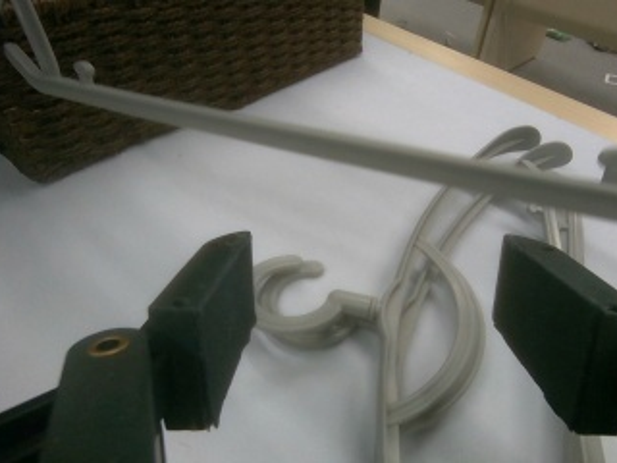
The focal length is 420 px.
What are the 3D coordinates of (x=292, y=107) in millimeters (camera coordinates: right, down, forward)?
(-16, -126, 427)

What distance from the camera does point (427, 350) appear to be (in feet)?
0.789

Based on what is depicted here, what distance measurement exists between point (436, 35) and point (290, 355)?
2477 mm

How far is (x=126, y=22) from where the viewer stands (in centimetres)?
32.1

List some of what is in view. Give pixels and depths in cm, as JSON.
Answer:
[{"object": "basket", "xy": [168, 58], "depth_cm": 35.5}]

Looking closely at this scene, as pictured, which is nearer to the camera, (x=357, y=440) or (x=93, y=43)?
(x=357, y=440)

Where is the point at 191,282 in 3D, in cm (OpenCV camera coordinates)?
(-2.1, 0.9, 7.8)

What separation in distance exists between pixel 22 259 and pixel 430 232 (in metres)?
0.282

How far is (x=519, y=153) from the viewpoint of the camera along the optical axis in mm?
371

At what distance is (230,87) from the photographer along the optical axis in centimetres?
40.8

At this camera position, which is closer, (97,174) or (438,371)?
(438,371)

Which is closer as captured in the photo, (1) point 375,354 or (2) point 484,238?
(1) point 375,354

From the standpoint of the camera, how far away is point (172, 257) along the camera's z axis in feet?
0.957

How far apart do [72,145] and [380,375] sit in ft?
0.960

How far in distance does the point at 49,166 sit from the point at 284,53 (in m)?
0.240

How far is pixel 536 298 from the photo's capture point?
0.082m

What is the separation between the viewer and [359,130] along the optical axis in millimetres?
399

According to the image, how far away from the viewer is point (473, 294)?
24.9 centimetres
